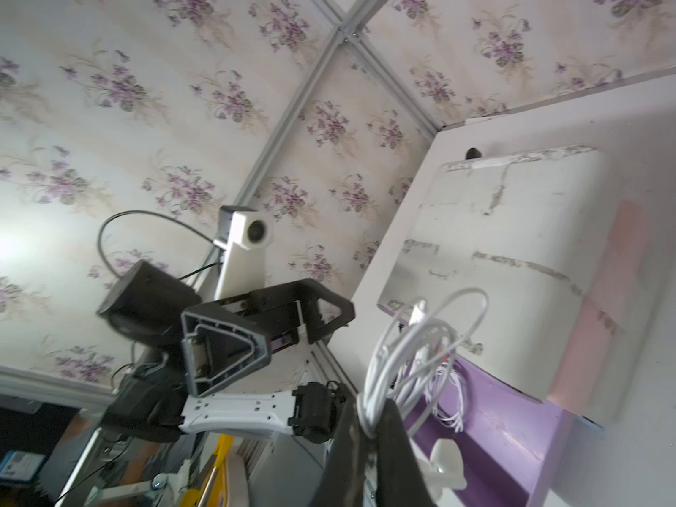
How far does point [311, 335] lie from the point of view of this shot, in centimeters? ~31.9 cm
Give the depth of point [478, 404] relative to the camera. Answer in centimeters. ~34.9 cm
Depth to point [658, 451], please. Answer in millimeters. ~252 mm
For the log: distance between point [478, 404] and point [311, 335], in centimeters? ~23.1 cm
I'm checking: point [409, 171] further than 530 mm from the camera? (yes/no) Yes
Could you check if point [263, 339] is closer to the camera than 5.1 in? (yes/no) No
